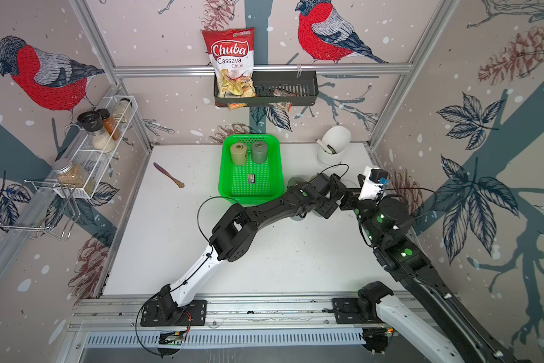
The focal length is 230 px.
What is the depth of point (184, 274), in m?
0.640
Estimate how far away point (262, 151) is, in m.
1.098
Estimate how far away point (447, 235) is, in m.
0.817
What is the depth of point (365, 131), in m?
1.235
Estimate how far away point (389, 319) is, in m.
0.600
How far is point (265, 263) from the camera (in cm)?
85.0
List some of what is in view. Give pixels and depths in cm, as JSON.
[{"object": "yellow tea canister", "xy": [238, 150], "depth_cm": 108.5}, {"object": "green tea canister", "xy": [258, 148], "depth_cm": 108.6}, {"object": "green plastic basket", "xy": [251, 171], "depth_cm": 110.7}, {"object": "purple gold butter knife", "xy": [180, 184], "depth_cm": 106.6}, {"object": "small snack packet", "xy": [279, 93], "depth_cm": 92.5}, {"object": "white spoon in holder", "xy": [327, 150], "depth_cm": 106.4}]
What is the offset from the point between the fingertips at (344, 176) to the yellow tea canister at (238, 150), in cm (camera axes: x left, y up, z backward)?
33.4, 9.9, -37.8
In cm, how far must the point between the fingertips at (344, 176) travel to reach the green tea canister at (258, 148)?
46.2
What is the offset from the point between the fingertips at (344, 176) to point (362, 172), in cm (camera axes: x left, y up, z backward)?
-0.7, 1.5, 9.9
